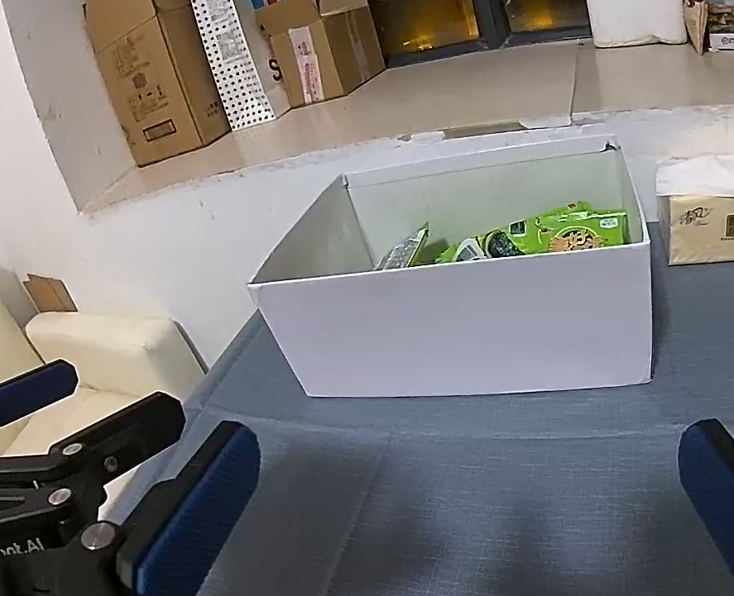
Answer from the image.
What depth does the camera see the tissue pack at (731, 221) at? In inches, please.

14.2 in

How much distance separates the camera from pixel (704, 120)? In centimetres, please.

40.0 cm

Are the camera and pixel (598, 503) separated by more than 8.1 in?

yes

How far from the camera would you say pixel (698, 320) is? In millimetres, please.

348 mm

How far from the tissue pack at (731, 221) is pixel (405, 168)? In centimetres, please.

31.9 cm

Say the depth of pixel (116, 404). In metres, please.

1.011 m

